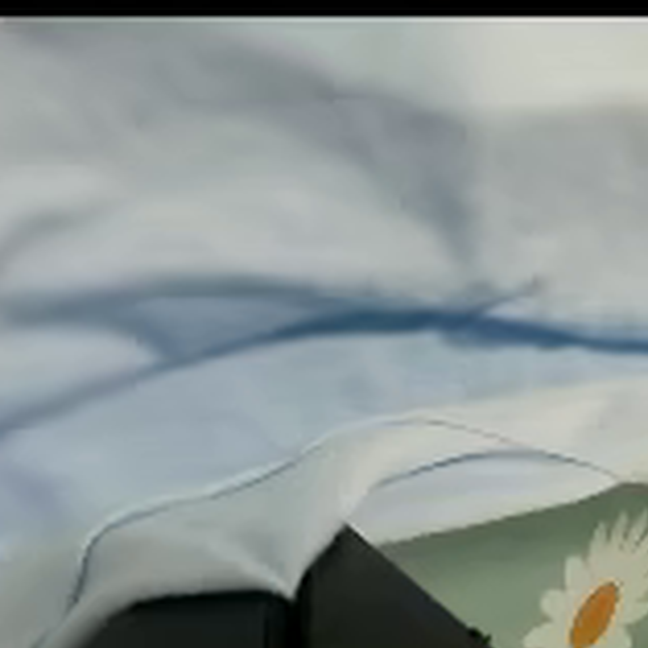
**What depth would a depth sensor at the camera report for the surface at column 600, row 522?
(1) 0.84 metres
(2) 0.48 metres**
(2) 0.48 metres

**What depth would a depth sensor at the camera report for the surface at column 484, row 617?
(1) 0.18 metres
(2) 0.11 metres
(3) 0.28 metres
(4) 0.44 metres**
(4) 0.44 metres

**What depth would a depth sensor at the camera report for the surface at column 509, row 579?
(1) 0.78 metres
(2) 0.44 metres**
(2) 0.44 metres

**What depth would a depth sensor at the camera report for the surface at column 505, row 621?
(1) 0.45 metres
(2) 0.25 metres
(3) 0.79 metres**
(1) 0.45 metres

**What depth would a depth sensor at the camera report for the surface at column 629, row 501?
(1) 0.30 metres
(2) 0.49 metres**
(2) 0.49 metres

**What depth would a depth sensor at the camera report for the surface at column 517, row 608?
(1) 0.68 metres
(2) 0.45 metres
(3) 0.30 metres**
(2) 0.45 metres

**How far off is the surface at column 641, row 567 from whoever took this picture?
(1) 0.95 metres
(2) 0.52 metres**
(2) 0.52 metres

